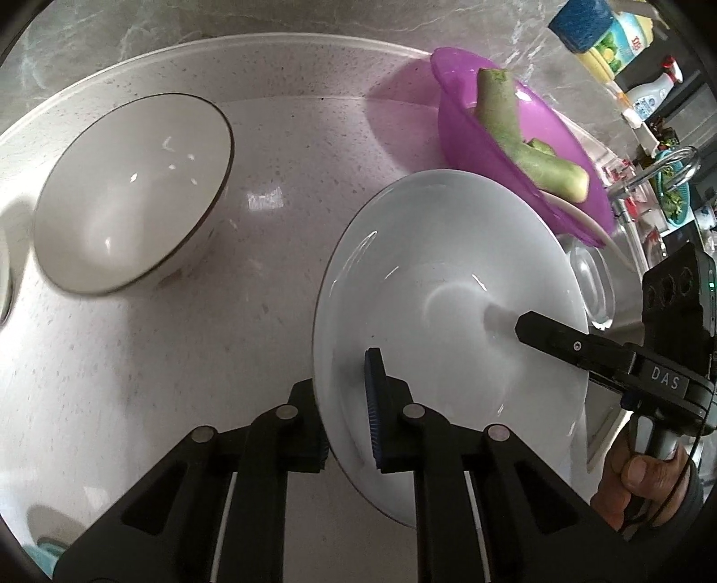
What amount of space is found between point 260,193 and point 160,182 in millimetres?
51

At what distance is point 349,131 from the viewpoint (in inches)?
5.48

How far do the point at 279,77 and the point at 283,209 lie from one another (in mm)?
98

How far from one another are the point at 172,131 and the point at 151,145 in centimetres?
1.4

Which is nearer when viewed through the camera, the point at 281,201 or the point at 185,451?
the point at 185,451

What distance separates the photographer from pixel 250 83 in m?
0.126

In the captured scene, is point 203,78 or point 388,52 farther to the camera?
point 388,52

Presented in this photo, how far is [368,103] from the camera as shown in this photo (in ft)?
0.509

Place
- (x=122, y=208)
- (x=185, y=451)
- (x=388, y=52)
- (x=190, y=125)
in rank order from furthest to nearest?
(x=388, y=52) → (x=190, y=125) → (x=122, y=208) → (x=185, y=451)

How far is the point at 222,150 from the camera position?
0.367 ft

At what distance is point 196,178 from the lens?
0.343 feet

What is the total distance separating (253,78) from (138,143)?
0.078 metres

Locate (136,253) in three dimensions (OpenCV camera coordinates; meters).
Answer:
(-0.089, -0.015, 0.088)

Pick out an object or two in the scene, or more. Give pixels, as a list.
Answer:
- plain white bowl [429,278]
- faucet [658,169]
- purple basin [493,165]

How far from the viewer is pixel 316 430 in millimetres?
68

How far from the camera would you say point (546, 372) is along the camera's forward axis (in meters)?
0.128

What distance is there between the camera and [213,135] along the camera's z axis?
0.112m

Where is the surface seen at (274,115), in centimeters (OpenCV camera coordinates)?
(-4.3, -9.8, 12.9)
